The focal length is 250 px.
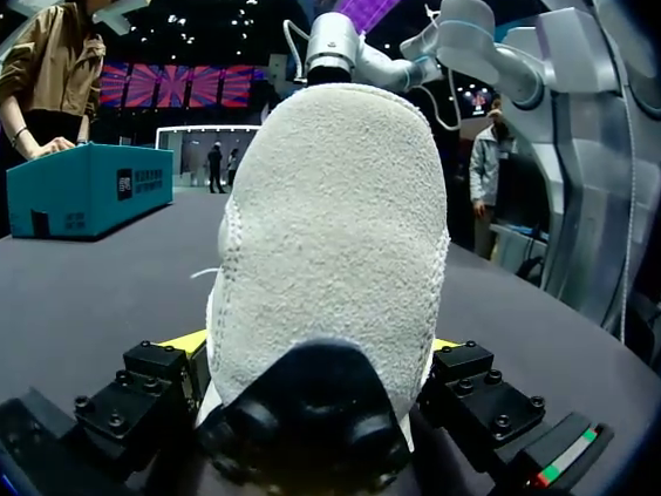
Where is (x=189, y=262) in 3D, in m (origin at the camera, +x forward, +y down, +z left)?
(0.241, 0.016, 0.154)

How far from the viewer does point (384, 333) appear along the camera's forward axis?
5.3 centimetres

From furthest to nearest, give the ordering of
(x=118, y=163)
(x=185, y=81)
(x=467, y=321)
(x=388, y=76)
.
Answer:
(x=185, y=81), (x=388, y=76), (x=118, y=163), (x=467, y=321)

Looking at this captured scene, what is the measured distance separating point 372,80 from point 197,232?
46.4 centimetres

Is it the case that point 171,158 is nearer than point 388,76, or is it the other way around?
point 388,76

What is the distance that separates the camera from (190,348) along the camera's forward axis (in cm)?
7.5

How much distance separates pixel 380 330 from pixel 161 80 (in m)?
6.429

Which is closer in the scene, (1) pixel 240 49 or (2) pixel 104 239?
(2) pixel 104 239

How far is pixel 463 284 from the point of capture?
0.863ft

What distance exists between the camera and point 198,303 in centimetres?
17.1

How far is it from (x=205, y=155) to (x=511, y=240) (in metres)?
5.698

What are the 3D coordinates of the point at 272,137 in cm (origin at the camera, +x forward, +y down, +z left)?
(5.6, -2.7, 1.4)

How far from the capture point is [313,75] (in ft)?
1.014

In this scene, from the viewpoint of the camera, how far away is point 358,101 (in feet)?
0.180

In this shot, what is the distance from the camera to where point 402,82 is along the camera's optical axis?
54.2 cm

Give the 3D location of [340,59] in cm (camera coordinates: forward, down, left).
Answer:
(32.1, -30.9, -2.0)

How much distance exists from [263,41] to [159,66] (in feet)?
8.222

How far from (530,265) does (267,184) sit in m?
0.884

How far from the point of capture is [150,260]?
0.742 feet

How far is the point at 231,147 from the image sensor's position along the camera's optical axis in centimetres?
495.9

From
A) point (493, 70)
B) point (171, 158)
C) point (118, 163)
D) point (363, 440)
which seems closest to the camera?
point (363, 440)

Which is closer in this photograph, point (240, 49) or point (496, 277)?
point (496, 277)

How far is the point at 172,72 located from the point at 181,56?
1.381ft
